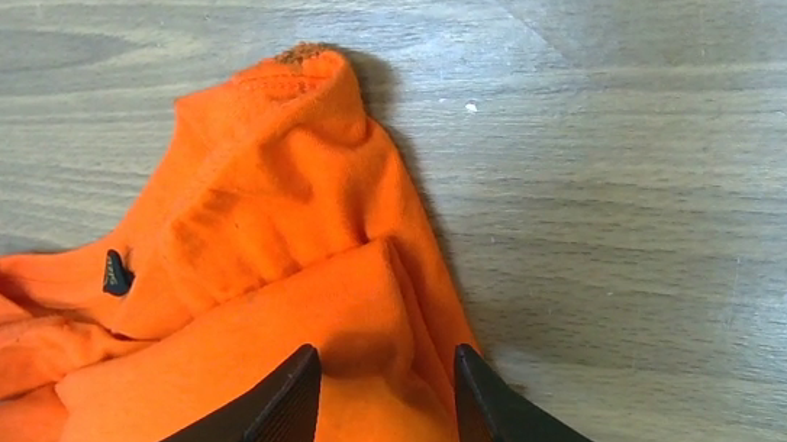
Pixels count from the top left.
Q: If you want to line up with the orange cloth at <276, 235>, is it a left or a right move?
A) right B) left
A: B
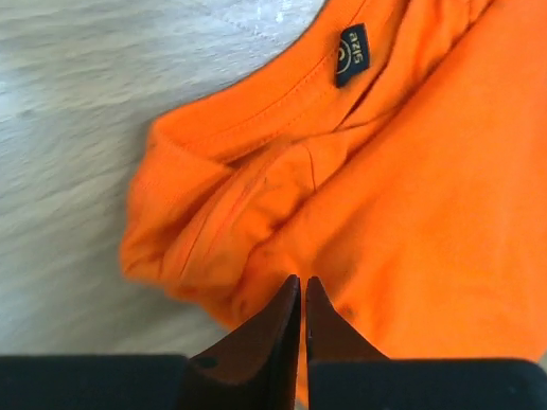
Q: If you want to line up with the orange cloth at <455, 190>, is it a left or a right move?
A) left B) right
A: B
